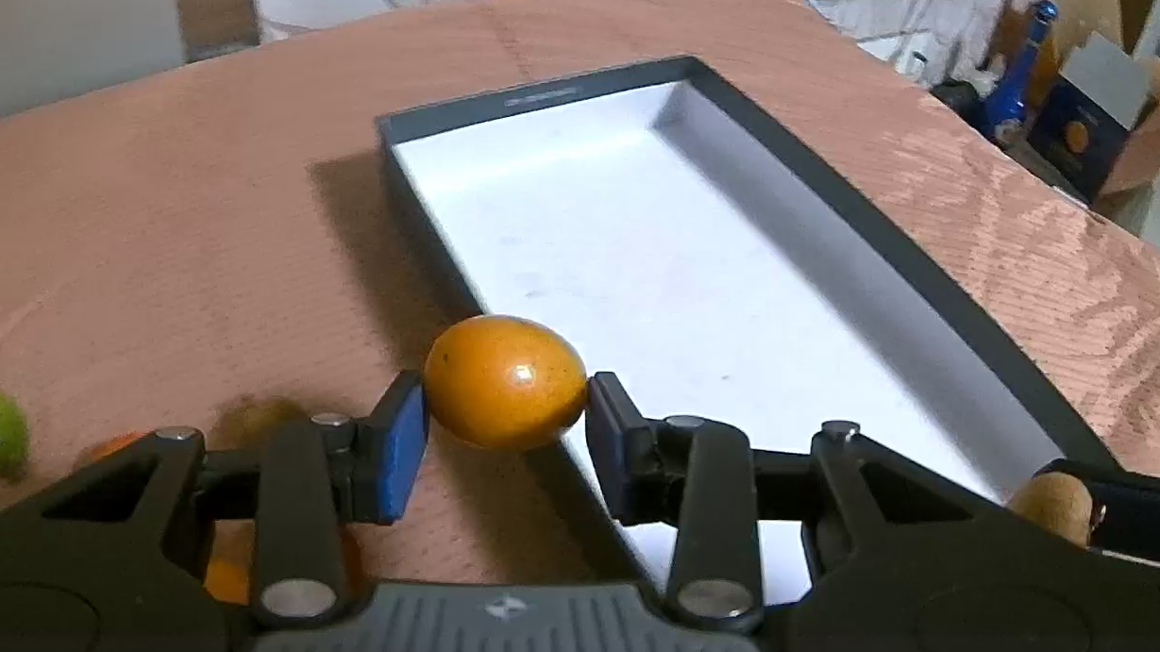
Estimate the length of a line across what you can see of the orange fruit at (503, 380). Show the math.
Real size ≈ 2.8 cm
Endpoints: (498, 448), (509, 316)
Apparent size = √((509 − 498)² + (448 − 316)²) = 132 px
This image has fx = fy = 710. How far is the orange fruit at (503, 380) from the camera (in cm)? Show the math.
Distance = focal length × real size ÷ apparent size = 710 × 2.8 ÷ 132 = 15.1 cm
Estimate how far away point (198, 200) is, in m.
0.316
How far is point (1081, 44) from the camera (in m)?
1.055
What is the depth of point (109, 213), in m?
0.304
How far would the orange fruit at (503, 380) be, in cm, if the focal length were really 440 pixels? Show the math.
Distance = focal length × real size ÷ apparent size = 440 × 2.8 ÷ 132 = 9.3 cm
